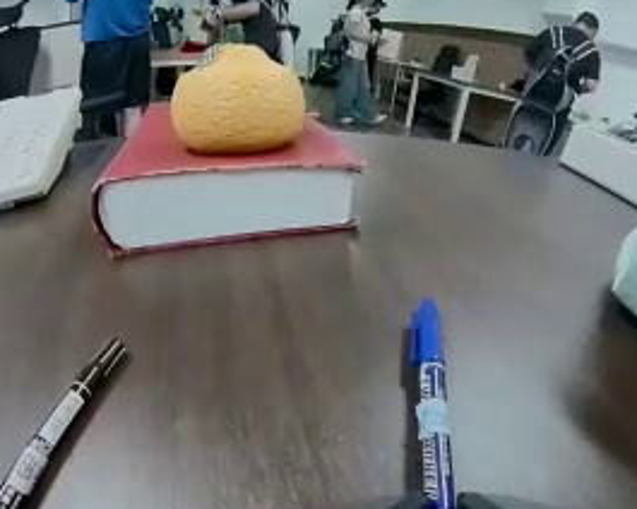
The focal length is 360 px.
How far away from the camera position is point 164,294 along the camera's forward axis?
20.7 cm

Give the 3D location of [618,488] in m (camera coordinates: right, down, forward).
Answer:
(0.114, 0.093, 0.090)

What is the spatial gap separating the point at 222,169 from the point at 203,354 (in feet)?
0.395

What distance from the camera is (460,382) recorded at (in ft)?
0.485

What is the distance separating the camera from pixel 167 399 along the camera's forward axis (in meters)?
0.145

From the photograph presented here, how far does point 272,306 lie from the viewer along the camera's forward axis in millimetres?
198

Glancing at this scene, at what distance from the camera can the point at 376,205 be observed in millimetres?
324

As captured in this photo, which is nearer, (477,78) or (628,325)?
(628,325)

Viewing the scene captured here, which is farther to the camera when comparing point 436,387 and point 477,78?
point 477,78

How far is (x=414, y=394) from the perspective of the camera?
143 mm

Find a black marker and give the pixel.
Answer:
(22, 498)

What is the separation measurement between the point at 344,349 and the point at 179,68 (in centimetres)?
421.3

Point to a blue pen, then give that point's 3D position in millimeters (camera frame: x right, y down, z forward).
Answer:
[431, 426], at (38, 62, 117)

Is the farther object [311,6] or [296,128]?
[311,6]

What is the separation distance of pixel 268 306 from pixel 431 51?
214.68 inches

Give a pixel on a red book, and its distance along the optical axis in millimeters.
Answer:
[227, 195], 247 millimeters

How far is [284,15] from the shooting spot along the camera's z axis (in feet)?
8.897

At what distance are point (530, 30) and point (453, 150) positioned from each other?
12.716 feet

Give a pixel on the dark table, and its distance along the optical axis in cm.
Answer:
(263, 325), 18.4 cm

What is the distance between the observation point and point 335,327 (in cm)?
18.2

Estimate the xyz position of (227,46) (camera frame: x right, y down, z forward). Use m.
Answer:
(-0.071, -0.148, 0.261)
